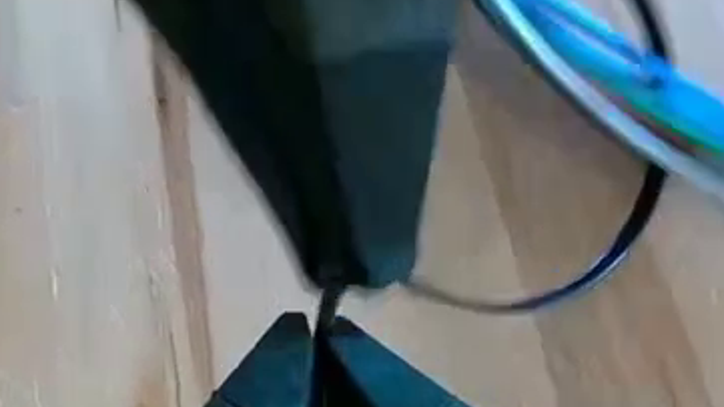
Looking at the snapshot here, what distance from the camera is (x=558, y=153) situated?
6.37 inches

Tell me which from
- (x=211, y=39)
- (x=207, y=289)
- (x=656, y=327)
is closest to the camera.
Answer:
(x=211, y=39)

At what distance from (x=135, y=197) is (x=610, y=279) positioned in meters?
0.126

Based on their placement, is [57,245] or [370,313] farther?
[57,245]

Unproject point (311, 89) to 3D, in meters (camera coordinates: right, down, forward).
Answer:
(-0.006, -0.013, 0.078)

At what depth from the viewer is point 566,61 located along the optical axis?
16.7 centimetres

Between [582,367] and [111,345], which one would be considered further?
[111,345]

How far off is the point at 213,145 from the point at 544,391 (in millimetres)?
106

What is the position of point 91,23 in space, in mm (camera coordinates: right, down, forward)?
(-89, -60, 205)

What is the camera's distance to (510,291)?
6.10 inches

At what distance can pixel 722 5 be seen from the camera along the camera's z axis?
163 mm

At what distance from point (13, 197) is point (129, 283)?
55mm

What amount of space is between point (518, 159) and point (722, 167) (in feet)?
0.135

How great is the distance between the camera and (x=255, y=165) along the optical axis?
0.296ft

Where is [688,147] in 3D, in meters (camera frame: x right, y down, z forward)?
(0.070, -0.012, 0.156)

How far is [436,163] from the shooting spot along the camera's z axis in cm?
16.8

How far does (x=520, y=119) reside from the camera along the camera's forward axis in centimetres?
16.6

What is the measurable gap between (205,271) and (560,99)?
99mm

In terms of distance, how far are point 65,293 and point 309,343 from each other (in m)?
0.121

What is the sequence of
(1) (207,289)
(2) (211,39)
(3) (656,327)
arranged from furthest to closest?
(1) (207,289)
(3) (656,327)
(2) (211,39)

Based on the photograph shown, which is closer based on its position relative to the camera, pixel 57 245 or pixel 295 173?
pixel 295 173

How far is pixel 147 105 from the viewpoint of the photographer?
0.630 feet

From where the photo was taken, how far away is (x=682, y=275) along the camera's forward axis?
0.488 ft
